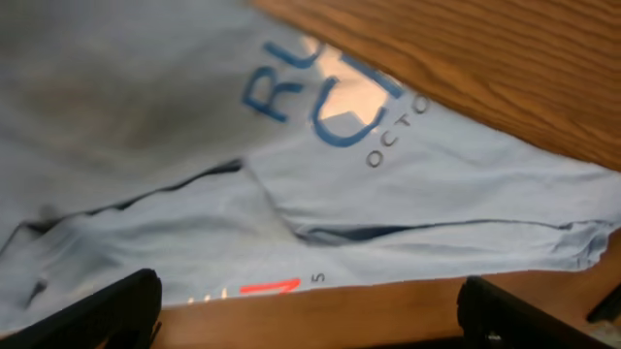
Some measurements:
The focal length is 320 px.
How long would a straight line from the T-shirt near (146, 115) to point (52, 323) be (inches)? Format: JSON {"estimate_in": 5.7}
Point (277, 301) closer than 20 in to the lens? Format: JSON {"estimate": true}
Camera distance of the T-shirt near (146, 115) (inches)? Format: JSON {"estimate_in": 7.2}
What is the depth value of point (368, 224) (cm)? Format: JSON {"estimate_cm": 29.5}
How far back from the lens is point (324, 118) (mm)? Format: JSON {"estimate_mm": 218}
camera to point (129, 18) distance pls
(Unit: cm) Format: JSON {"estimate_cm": 15.4}
